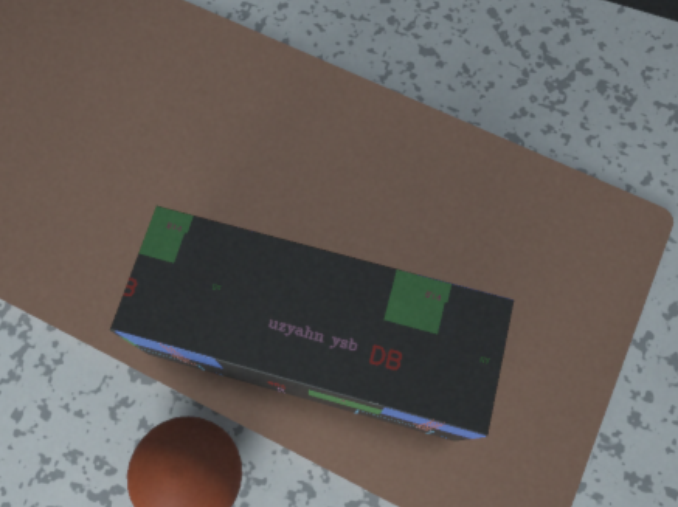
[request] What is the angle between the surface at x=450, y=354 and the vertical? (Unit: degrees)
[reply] Around 90°
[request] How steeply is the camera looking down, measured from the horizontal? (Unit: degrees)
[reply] Around 72°
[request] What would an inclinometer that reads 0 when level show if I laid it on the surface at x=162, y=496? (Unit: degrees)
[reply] Around 23°
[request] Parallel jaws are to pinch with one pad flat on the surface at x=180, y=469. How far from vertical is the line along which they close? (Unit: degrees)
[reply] Around 9°
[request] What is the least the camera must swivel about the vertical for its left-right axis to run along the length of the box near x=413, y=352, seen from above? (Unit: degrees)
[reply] Around 15°
